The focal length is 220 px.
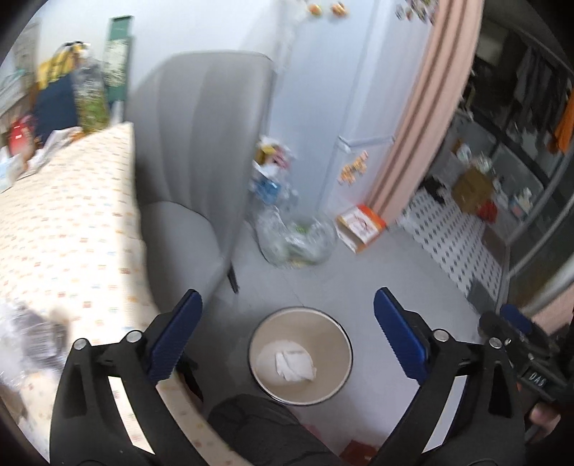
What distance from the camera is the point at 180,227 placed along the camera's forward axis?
0.589 metres

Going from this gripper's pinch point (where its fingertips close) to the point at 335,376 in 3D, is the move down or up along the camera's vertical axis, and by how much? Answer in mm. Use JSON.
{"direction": "down", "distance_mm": 334}

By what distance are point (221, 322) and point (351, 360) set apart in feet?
1.961

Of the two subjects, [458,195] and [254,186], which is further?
[458,195]

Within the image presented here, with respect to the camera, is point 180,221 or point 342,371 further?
point 180,221

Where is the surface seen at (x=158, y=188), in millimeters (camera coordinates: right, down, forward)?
(-410, -132, 612)

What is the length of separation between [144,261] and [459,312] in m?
1.595

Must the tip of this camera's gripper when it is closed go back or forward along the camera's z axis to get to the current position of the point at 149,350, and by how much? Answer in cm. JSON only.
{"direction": "back", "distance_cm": 7.3}

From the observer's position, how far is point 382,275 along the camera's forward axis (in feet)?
3.725

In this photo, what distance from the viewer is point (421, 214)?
161.1 cm

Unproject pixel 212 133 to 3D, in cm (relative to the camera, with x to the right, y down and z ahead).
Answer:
(-17.6, -22.9, 47.1)

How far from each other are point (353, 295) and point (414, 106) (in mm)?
1017

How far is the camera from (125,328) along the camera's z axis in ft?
0.452

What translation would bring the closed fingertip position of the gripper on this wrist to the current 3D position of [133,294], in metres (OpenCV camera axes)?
(-0.147, 0.027, 0.037)

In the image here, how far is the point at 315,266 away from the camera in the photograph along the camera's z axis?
3.633ft

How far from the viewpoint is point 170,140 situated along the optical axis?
0.528 meters

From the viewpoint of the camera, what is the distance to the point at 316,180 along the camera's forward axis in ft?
3.378

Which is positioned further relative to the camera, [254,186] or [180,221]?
[254,186]

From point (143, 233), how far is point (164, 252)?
0.351 ft

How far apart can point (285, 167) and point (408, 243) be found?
961 mm

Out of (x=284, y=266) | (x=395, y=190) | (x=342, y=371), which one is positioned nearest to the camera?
(x=342, y=371)

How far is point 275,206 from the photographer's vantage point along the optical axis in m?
1.006

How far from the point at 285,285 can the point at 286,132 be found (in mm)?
760

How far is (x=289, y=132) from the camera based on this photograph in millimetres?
1030

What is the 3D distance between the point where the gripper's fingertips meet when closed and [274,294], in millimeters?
880

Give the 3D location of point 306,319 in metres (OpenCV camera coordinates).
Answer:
(0.051, 0.232, 0.536)

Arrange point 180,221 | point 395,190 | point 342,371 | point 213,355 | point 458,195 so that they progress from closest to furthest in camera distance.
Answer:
point 342,371, point 180,221, point 213,355, point 395,190, point 458,195
